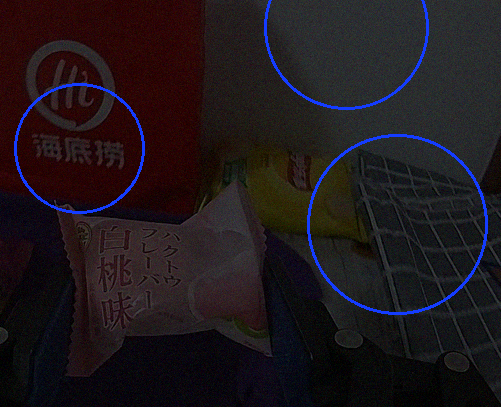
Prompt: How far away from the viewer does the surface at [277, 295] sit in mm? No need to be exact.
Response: 98

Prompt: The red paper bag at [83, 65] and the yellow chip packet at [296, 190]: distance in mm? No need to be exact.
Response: 241

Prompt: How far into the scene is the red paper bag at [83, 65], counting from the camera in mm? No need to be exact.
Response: 270

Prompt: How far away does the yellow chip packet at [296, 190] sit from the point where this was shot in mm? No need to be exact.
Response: 401

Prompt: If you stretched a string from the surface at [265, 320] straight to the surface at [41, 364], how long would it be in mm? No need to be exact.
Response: 60

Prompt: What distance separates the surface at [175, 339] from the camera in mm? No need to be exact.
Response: 290

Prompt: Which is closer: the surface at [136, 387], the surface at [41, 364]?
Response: surface at [41, 364]

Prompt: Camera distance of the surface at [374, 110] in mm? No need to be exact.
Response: 461

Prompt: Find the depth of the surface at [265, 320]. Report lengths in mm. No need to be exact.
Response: 104

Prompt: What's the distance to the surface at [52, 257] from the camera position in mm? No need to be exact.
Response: 328

